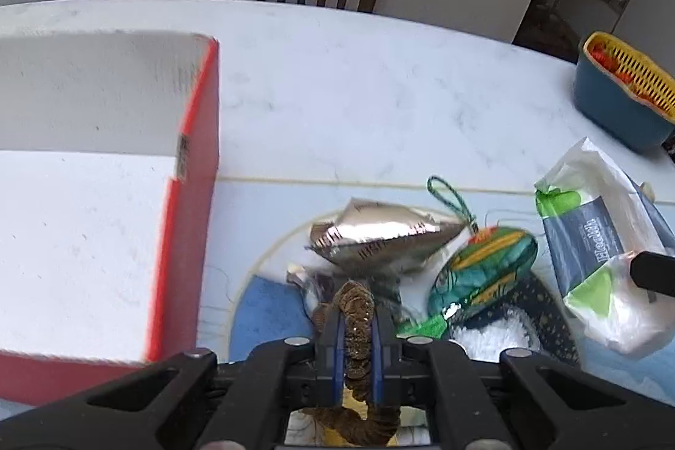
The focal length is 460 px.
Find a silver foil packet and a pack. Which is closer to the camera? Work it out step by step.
Silver foil packet: at (380, 240), depth ≈ 25.8 cm
Pack: at (604, 255), depth ≈ 21.3 cm
Comparison: 21.3 < 25.8
Closer to the camera: pack
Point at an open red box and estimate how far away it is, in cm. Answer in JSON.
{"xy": [28, 231], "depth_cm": 26.4}
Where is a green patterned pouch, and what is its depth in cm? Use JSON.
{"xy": [483, 274], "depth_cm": 26.7}
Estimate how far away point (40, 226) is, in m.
0.270
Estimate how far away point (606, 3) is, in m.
2.264
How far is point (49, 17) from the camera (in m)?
0.436
